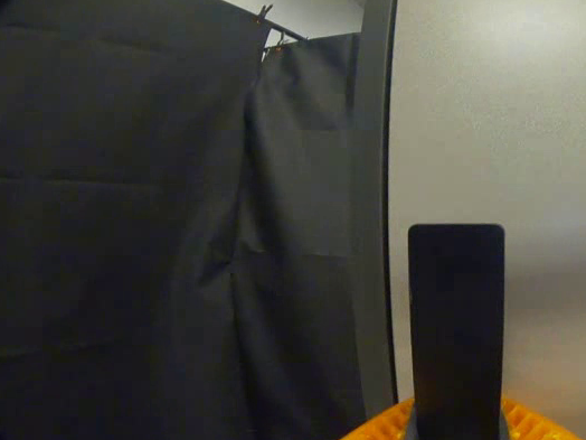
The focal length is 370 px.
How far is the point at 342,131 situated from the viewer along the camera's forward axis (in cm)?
108.5

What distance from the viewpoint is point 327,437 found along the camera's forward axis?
2.663ft

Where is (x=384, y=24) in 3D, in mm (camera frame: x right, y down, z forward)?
(29, -98, 137)

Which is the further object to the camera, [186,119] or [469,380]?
[186,119]

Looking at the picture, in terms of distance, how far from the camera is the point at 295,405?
86.4 centimetres

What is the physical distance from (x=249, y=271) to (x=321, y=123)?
53.7cm

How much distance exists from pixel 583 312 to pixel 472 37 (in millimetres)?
130

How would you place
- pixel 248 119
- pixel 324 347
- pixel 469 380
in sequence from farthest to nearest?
pixel 248 119, pixel 324 347, pixel 469 380

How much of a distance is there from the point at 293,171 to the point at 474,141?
93.9 centimetres

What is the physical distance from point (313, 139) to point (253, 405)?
2.912 feet

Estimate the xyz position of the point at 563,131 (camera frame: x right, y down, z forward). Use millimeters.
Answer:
(88, -38, 97)

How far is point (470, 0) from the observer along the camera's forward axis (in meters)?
0.12

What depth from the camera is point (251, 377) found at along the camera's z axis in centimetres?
94.1

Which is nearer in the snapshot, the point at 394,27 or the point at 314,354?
the point at 394,27

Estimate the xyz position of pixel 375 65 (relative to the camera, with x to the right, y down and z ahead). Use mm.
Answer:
(28, -73, 138)

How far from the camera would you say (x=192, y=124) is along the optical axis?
1.05 meters

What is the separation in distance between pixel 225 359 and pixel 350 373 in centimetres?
36.3

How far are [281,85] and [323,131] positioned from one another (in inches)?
11.37

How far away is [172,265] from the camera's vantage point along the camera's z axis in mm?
951

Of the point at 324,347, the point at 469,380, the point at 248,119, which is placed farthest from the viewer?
the point at 248,119

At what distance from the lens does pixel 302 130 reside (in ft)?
3.63

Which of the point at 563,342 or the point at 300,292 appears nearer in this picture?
the point at 563,342

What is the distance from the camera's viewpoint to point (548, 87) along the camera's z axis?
0.10 m
